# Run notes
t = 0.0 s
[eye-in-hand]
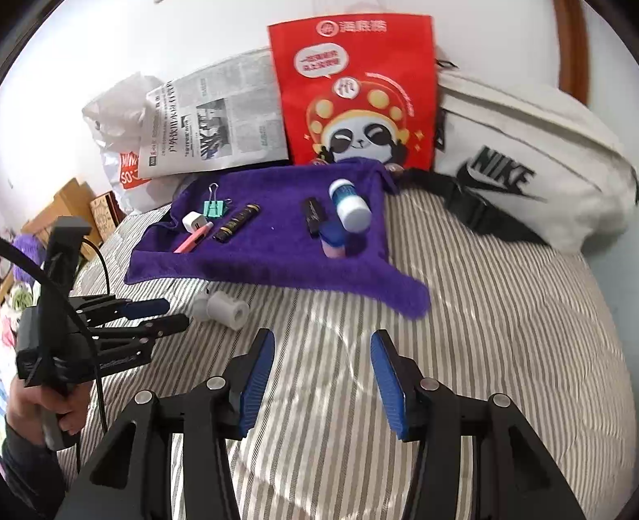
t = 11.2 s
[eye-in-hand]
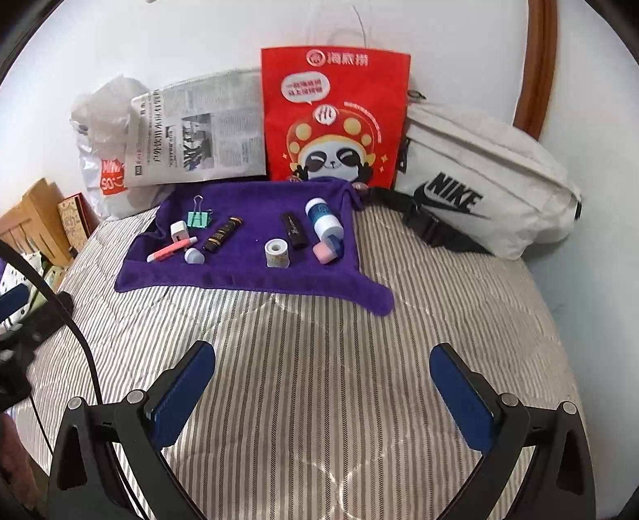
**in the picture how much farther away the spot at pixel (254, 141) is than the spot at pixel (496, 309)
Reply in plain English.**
That's about 10.7 centimetres.

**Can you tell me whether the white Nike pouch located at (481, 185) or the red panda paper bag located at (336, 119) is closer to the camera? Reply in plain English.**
It looks like the white Nike pouch is nearer.

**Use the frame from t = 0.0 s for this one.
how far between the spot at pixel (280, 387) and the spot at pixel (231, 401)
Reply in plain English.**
About 12.5 centimetres apart.

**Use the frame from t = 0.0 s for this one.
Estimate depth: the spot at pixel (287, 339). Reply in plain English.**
About 21.1 centimetres.

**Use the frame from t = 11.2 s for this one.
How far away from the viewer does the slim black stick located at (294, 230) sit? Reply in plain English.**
Looks like 36.0 centimetres.

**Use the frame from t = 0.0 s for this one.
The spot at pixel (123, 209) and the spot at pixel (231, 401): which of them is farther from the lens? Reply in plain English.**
That's the spot at pixel (123, 209).

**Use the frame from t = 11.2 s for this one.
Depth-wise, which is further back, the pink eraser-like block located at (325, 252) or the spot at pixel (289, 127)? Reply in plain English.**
That would be the spot at pixel (289, 127).

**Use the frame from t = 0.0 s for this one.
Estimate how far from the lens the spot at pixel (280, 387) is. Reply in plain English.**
Depth: 18.0 centimetres.

